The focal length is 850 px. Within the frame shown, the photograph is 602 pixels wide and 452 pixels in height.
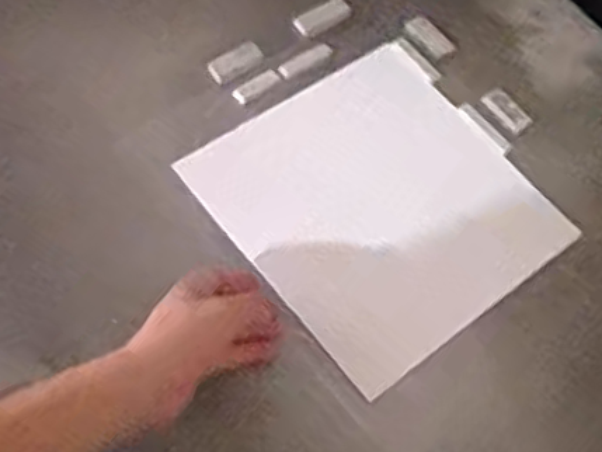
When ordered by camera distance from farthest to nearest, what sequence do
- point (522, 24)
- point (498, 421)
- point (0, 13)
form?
point (522, 24)
point (0, 13)
point (498, 421)

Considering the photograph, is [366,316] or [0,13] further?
[0,13]

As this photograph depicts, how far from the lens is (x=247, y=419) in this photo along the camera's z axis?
1.996 ft

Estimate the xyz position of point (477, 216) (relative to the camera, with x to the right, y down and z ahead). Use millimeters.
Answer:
(154, -8, 741)

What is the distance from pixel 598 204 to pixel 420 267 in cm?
18.6

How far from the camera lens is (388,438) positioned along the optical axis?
2.100 feet

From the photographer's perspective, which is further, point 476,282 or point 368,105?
point 368,105

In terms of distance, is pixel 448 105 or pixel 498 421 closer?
pixel 498 421

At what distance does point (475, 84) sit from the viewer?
812 millimetres

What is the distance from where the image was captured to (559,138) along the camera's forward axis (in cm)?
79.8

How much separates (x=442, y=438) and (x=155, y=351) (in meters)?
0.243

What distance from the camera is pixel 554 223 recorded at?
0.747 m

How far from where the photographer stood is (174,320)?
0.549 metres

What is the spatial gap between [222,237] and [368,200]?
5.32 inches

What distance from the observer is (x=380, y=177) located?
0.752 m

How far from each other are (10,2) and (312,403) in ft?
1.456

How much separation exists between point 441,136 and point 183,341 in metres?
0.344

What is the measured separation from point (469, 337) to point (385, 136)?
201 millimetres

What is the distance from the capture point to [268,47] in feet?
2.614

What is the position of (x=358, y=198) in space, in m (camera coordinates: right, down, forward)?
(0.050, -0.024, 0.739)

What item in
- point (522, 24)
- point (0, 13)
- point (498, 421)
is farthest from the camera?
point (522, 24)

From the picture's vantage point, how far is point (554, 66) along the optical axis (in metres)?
0.842

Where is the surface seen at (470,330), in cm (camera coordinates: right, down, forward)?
(13.8, 8.5, 68.8)
